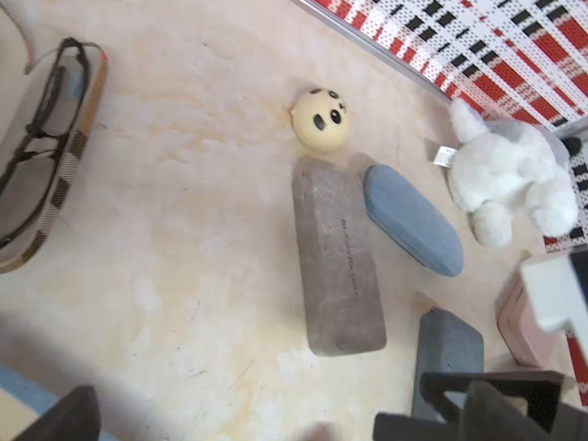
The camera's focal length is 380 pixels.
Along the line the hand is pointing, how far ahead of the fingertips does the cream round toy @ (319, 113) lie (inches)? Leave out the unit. 12.3
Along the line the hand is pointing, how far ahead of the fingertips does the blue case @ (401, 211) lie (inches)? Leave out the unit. 11.6
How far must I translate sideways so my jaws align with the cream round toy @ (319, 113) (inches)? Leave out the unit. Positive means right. 1.7
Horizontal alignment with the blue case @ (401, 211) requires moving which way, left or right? right
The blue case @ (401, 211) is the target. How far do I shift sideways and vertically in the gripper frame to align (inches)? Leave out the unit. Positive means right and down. [5.3, 4.5]
